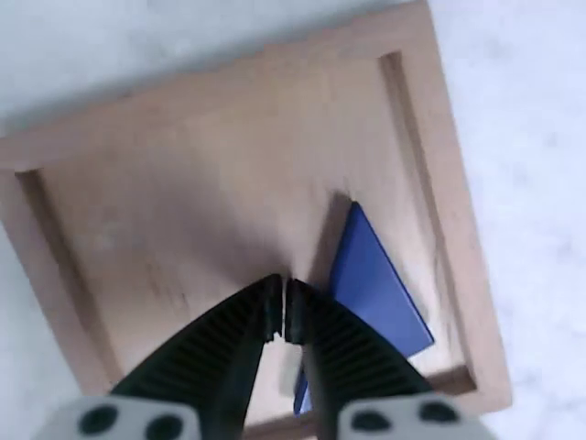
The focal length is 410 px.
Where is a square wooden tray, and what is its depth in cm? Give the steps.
Pixel: (151, 202)
Edges: (36, 296), (469, 202)
Size in pixels = √((469 − 36)² + (296 − 202)²) = 443 px
Real size ≈ 13.0 cm
Depth = focal length × real size ÷ size in pixels = 410 × 13.0 ÷ 443 = 12.0 cm
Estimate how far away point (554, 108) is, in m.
0.123
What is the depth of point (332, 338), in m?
0.098
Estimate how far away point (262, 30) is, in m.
0.115
